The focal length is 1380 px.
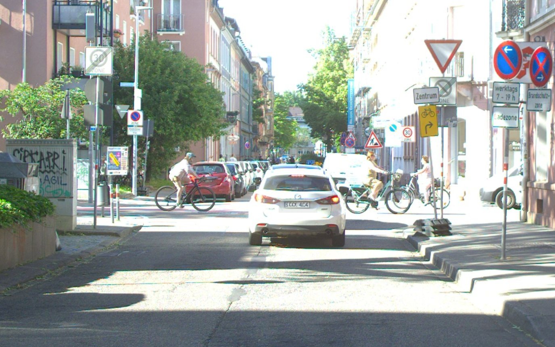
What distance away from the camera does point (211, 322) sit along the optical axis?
13596 millimetres

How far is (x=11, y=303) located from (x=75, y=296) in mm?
914

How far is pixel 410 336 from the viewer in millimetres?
12638

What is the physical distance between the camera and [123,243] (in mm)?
26937

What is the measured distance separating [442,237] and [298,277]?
8.51m

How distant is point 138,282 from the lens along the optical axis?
18.4 m

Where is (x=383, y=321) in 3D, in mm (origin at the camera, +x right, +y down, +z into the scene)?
(1078, 1486, 13971)

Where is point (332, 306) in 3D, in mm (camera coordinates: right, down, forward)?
(604, 1461, 15231)

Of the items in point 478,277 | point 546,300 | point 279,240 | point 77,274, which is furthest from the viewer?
point 279,240

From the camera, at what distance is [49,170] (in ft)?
81.6

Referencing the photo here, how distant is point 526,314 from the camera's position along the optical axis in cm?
1364

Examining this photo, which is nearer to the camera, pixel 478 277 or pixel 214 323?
pixel 214 323

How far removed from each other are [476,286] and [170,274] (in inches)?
178

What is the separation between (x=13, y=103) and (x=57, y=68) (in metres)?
2.15

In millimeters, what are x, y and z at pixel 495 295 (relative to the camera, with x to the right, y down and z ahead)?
(2563, 1426, 16180)

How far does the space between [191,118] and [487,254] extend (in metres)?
42.9

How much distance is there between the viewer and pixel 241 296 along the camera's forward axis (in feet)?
53.5

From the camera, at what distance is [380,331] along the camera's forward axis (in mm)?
12982

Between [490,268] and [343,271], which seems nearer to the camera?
[490,268]

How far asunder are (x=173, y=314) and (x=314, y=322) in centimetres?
161

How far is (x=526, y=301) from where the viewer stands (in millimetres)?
14644

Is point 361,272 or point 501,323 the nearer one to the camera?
point 501,323

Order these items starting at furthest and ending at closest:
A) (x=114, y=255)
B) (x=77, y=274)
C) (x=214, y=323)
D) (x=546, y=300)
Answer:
(x=114, y=255), (x=77, y=274), (x=546, y=300), (x=214, y=323)
